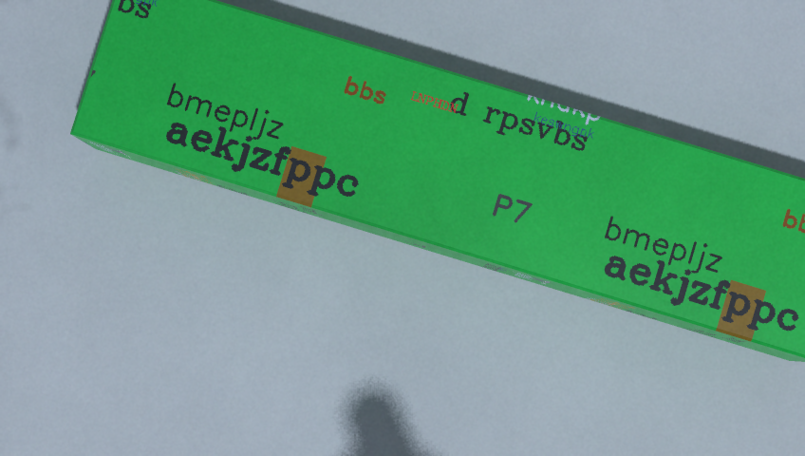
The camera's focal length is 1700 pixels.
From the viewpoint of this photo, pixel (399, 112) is 45.4 cm away.
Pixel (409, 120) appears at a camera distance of 45.4 cm.
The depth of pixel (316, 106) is 45.4 cm.
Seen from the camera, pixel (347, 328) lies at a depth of 49.0 cm.
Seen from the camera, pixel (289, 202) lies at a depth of 46.3 cm.
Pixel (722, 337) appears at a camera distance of 47.4 cm.
